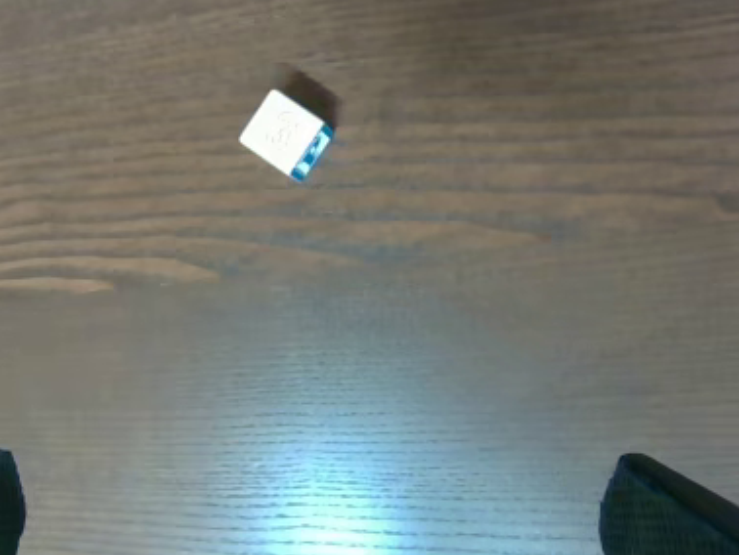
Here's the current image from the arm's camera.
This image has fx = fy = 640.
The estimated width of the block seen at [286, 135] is 3.7 cm.
